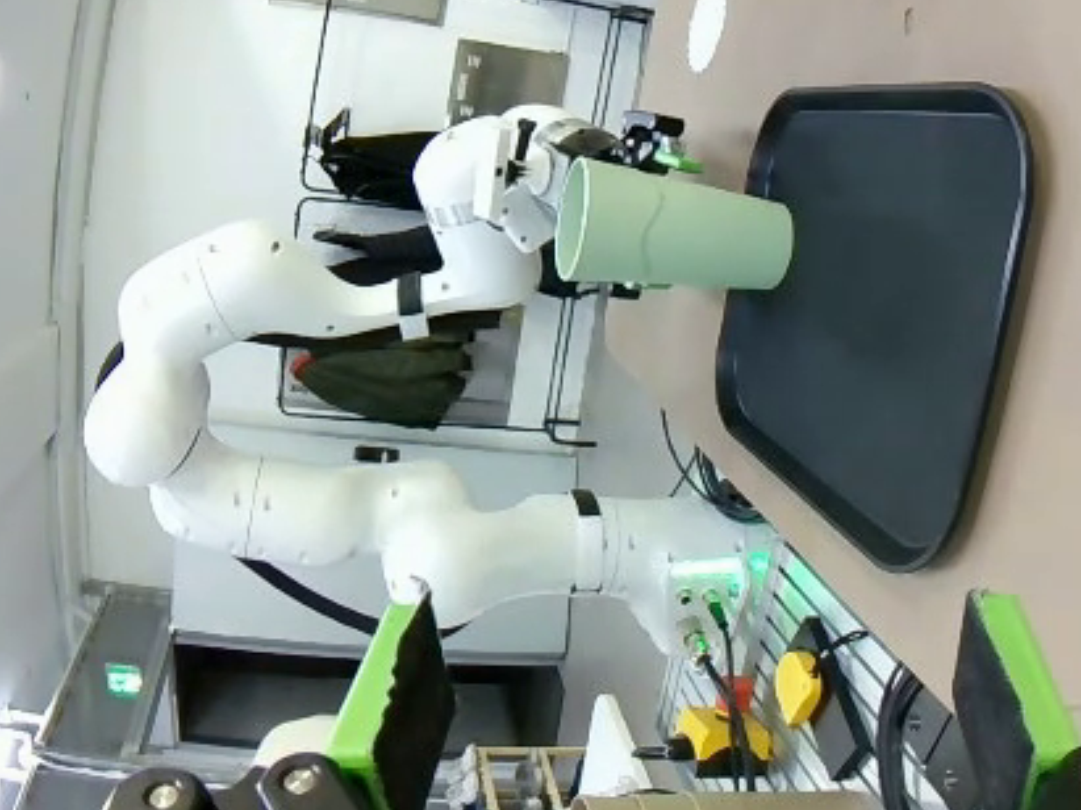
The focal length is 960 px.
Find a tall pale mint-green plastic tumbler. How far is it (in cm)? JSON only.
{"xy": [629, 227], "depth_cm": 62.7}
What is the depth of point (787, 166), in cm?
70.1
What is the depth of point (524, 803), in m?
3.432
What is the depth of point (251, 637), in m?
4.297
